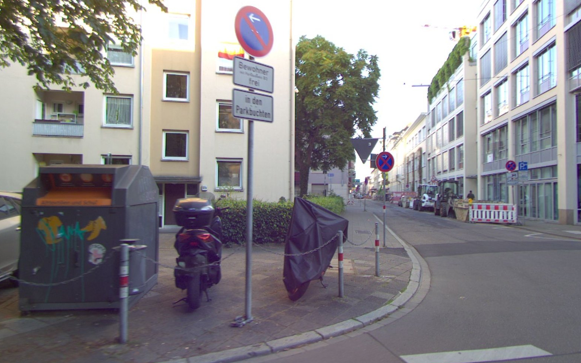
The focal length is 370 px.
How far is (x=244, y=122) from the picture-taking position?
4.26 meters

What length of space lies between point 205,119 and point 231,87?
14.2 m

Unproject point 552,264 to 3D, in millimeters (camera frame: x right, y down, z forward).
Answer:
(5501, 1672, 7790)

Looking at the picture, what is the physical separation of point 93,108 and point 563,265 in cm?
1784

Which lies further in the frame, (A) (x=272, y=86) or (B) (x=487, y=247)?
(B) (x=487, y=247)

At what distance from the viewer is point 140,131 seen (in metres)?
17.1

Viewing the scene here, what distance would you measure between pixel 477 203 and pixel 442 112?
27456mm

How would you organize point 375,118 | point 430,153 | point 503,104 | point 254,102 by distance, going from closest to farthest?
point 254,102
point 503,104
point 375,118
point 430,153

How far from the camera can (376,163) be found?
10.7 m

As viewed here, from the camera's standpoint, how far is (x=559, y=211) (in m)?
19.4

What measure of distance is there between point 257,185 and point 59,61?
13.3 meters

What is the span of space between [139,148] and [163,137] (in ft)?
4.18

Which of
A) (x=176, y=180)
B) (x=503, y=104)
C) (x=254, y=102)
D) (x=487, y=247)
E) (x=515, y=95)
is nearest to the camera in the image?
(x=254, y=102)

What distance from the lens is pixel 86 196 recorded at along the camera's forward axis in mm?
4640

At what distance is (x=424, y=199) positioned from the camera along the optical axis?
33.9m

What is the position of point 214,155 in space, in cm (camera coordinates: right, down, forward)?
(-373, -124, 1784)

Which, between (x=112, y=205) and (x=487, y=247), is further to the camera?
(x=487, y=247)

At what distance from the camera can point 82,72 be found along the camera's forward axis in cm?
719

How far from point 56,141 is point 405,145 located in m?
69.5

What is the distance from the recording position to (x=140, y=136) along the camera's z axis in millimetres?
17041

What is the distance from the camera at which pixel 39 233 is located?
4.24 meters

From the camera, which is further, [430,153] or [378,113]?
[430,153]

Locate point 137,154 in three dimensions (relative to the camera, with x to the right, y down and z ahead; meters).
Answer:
(-7.18, -1.19, 17.04)
